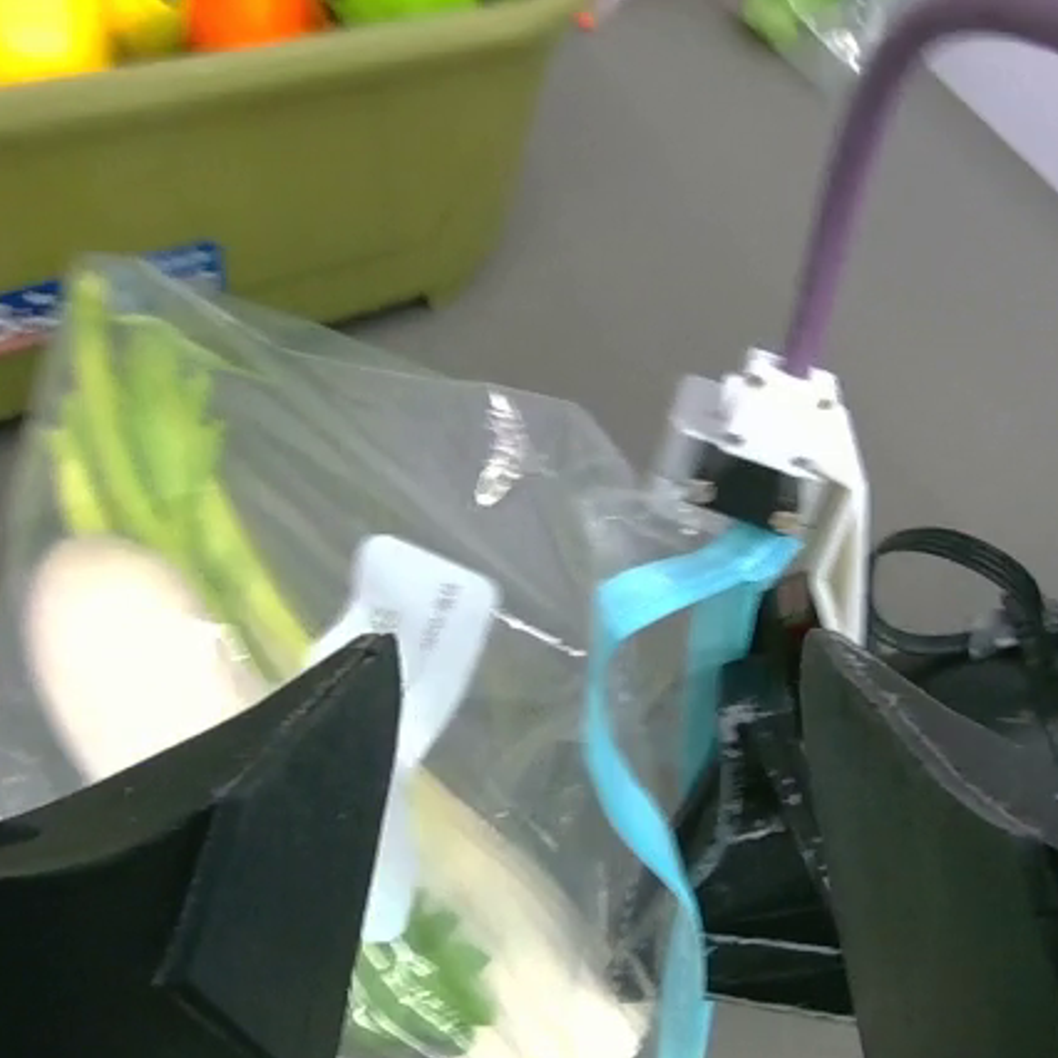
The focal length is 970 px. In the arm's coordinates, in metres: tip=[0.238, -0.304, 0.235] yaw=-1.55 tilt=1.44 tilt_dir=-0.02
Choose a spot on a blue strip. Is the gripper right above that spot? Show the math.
Blue strip: at (746, 560)
Spot straight below the gripper: (466, 898)
Offset right in the picture ≈ 0.040 m
Offset up in the picture ≈ 0.041 m
Picture right, in the arm's axes = (cos(yaw), sin(yaw)) = (cos(-1.55), sin(-1.55)) = (0.021, -1.000)
Picture up, in the arm's axes = (-sin(yaw), cos(yaw)) = (1.000, 0.021)
Move = offset right · picture right + offset up · picture up = 0.040 · (0.021, -1.000) + 0.041 · (1.000, 0.021) = (0.042, -0.039) m
New position = tip + move = (0.238, -0.304) + (0.042, -0.039) = (0.280, -0.343) m
Length of the move = √(0.042² + (-0.039)²) = 0.057 m
Lined up (within 0.02 m)? 0.057 ≥ 0.02, so no
